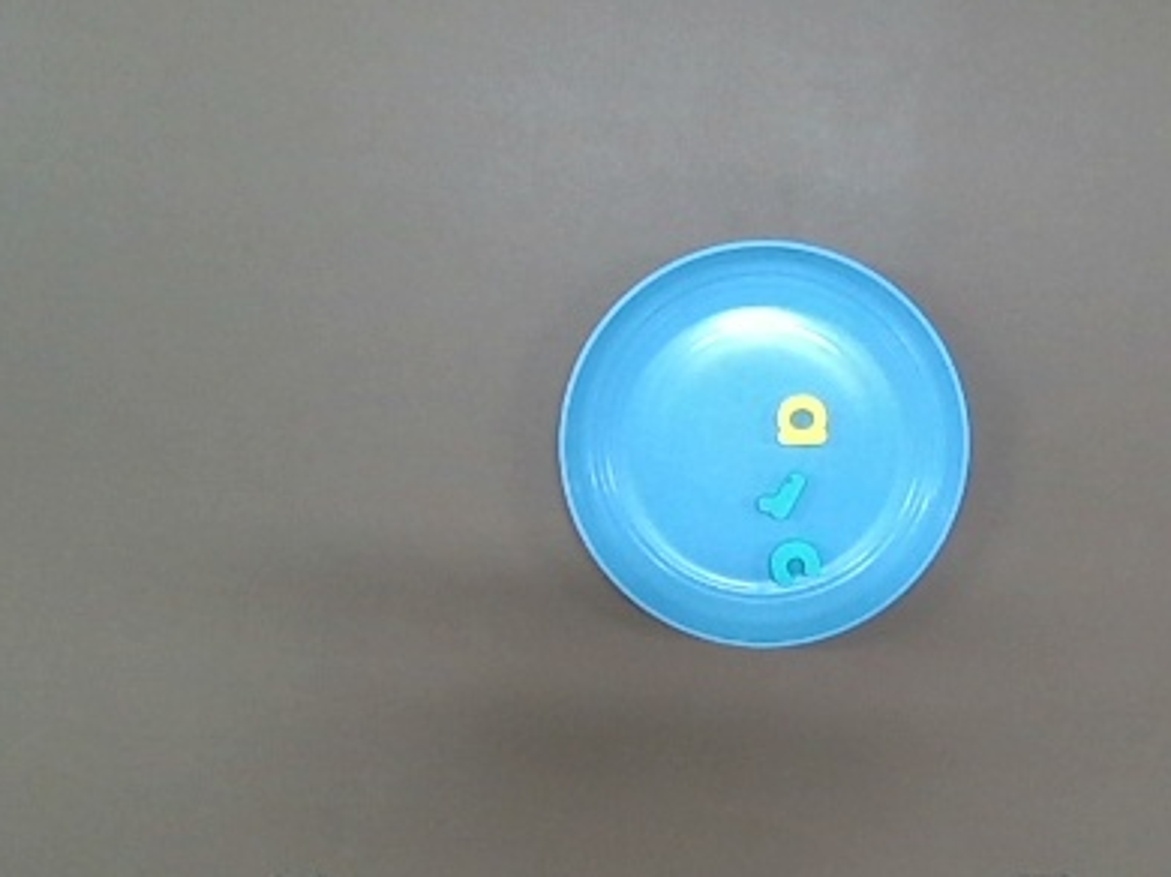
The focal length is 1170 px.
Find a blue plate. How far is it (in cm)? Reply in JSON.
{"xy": [680, 391], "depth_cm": 57.4}
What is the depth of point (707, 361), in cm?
57.3
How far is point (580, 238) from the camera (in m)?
0.571
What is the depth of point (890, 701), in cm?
60.6
